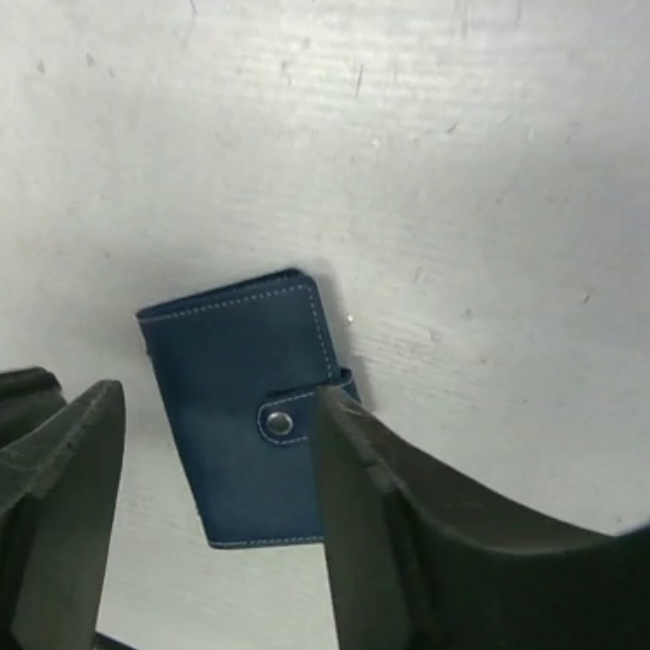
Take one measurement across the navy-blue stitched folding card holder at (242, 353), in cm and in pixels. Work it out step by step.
True span: about 10.5 cm
Edges: (226, 287), (304, 541)
Span in pixels = sqrt((304 - 226)^2 + (541 - 287)^2) = 266 px
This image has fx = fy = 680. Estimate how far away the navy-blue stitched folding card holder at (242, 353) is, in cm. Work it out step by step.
Depth = focal length * true span / span in pixels = 680 * 10.5 / 266 = 26.8 cm
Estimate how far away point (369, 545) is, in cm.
9.2
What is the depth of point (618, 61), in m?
0.21
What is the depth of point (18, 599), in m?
0.07
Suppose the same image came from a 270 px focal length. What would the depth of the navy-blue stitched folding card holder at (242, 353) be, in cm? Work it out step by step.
Depth = focal length * true span / span in pixels = 270 * 10.5 / 266 = 10.7 cm
